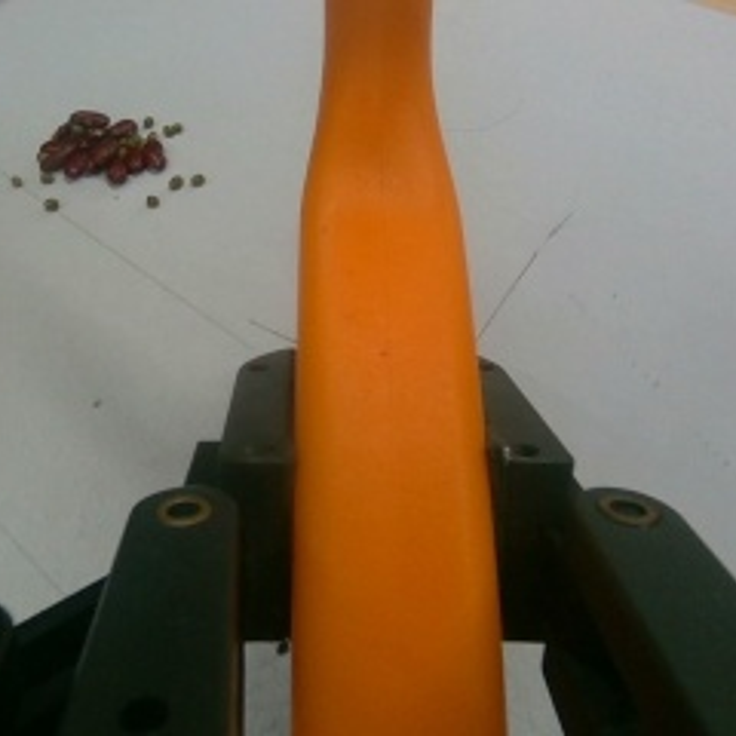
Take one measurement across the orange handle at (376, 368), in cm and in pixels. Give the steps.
Physical size ≈ 2.3 cm
Opposite edges: (300, 371), (477, 365)
Size in pixels = sqrt((477 - 300)^2 + (371 - 365)^2) = 177 px
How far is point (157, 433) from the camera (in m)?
0.20
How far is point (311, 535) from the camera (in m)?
0.08
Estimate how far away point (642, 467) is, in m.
0.19
